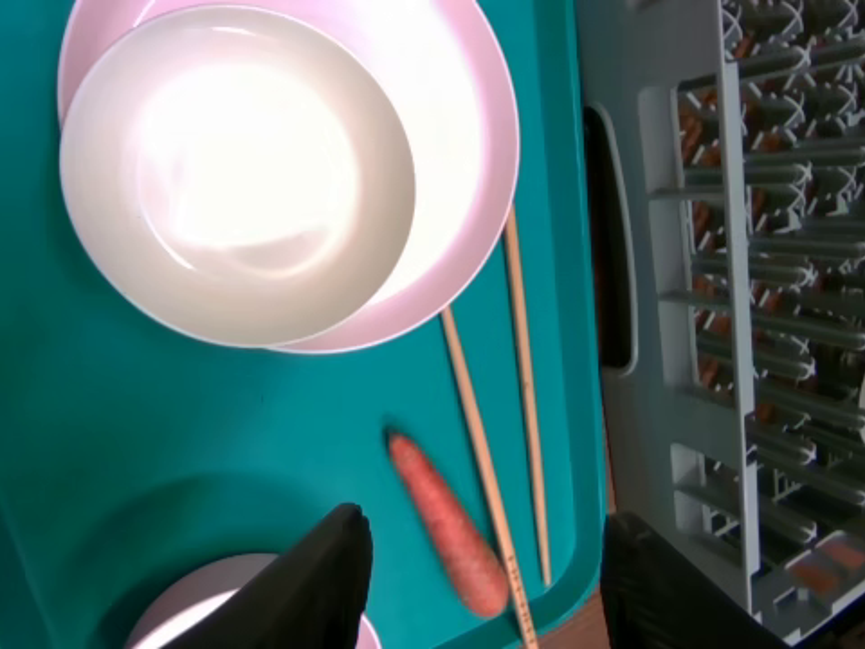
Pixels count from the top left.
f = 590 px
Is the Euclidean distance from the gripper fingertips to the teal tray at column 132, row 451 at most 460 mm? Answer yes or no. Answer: yes
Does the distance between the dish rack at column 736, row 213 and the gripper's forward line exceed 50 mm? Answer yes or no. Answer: yes
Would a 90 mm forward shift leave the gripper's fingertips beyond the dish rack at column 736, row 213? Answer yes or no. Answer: no
